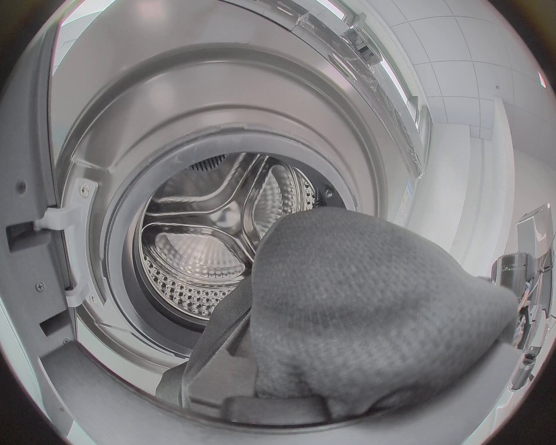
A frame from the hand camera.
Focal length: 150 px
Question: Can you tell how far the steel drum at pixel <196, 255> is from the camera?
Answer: Around 405mm.

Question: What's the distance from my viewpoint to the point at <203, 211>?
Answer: Around 370mm.

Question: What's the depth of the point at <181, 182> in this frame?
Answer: Around 334mm.

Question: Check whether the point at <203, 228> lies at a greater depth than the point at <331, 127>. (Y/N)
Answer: Y.

